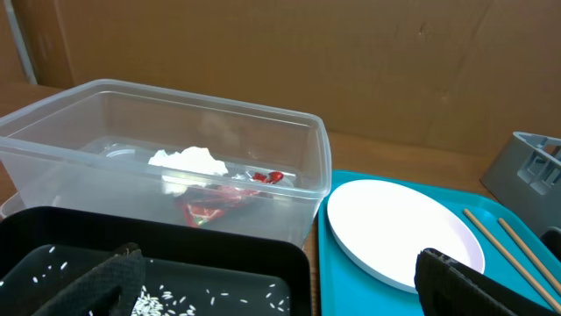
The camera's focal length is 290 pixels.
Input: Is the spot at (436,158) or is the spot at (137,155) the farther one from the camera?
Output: the spot at (436,158)
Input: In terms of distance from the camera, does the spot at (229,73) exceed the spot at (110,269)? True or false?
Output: true
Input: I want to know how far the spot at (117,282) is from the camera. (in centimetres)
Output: approximately 8.0 cm
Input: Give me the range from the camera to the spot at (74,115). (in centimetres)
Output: approximately 34.9 cm
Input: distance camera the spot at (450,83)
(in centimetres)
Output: approximately 55.9 cm
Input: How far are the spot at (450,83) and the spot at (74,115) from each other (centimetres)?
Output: approximately 63.4 cm
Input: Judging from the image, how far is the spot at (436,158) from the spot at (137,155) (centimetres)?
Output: approximately 56.4 cm
